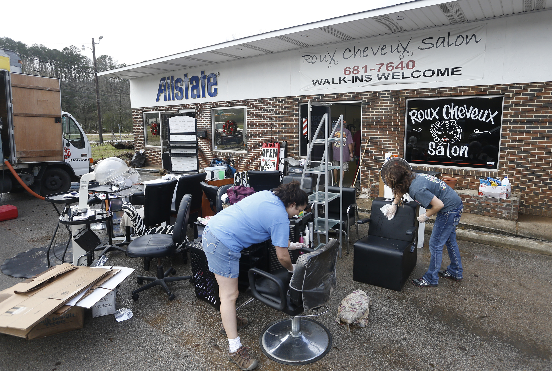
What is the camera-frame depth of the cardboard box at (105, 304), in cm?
332.2
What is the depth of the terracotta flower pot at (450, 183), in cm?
628.1
